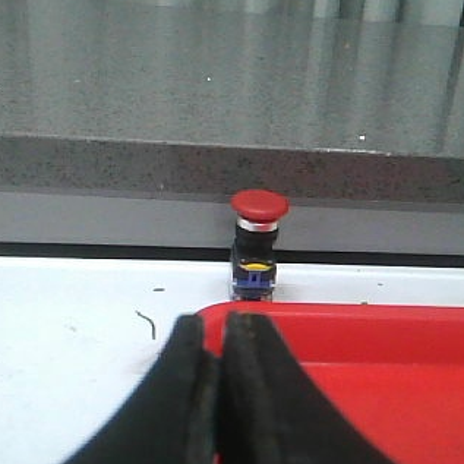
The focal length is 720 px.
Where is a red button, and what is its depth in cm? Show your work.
Location: (259, 205)
Edge pixels: (232, 205), (289, 205)
Span in the image = 289 - 232 = 57 px
True span ≈ 3.8 cm
Depth = focal length × true span / span in the image = 720 × 3.8 / 57 = 48.0 cm
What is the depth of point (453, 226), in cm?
56.8
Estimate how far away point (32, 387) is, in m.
0.40
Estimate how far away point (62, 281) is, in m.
0.51
